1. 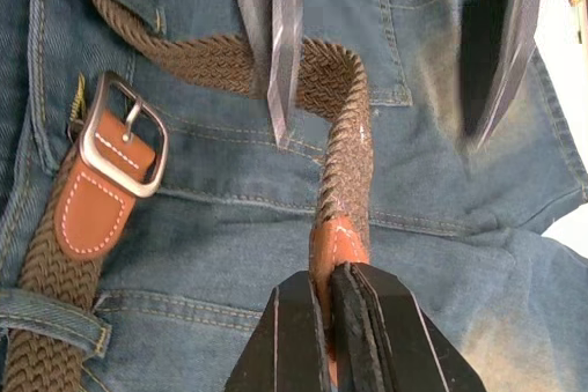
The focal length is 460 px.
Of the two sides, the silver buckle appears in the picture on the left.
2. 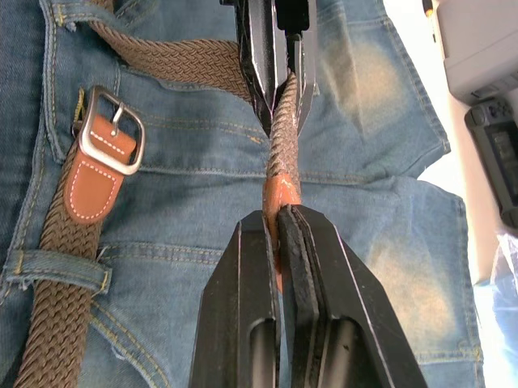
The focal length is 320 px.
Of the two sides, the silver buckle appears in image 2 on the left.
